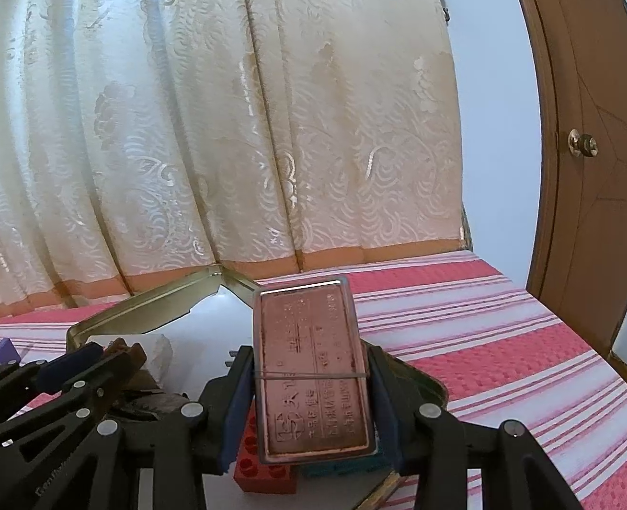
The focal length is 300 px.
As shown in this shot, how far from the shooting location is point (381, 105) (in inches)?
12.48

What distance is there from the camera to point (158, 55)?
0.894ft

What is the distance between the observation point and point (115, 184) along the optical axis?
321 millimetres

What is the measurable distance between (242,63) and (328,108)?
0.374ft

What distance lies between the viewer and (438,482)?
0.151 feet

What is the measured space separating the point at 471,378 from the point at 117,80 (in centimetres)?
49.4

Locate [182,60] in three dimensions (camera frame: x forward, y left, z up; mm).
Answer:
(297, 169, 260)

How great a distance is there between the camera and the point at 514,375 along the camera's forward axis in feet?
0.624

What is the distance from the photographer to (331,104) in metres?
0.309

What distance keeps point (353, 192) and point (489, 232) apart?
31.7 cm

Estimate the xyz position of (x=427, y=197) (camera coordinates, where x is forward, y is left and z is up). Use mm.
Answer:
(381, -157, 81)

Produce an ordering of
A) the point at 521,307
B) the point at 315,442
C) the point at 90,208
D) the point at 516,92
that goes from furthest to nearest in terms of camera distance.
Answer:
the point at 516,92 > the point at 90,208 > the point at 521,307 > the point at 315,442

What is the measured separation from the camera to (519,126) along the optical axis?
41.9 centimetres

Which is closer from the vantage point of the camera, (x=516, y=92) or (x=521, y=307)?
(x=521, y=307)

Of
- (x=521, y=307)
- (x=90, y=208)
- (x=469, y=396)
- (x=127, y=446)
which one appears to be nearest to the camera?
(x=127, y=446)

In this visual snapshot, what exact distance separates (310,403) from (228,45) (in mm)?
358

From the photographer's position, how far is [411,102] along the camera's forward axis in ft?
1.036

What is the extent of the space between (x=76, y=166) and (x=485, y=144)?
651mm

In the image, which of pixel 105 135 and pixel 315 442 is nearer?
pixel 315 442

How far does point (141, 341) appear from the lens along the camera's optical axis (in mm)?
186

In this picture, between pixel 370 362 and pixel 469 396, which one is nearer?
pixel 370 362

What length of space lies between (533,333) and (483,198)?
31.4cm

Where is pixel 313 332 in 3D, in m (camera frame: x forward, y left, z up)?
(0.113, 0.000, -0.030)
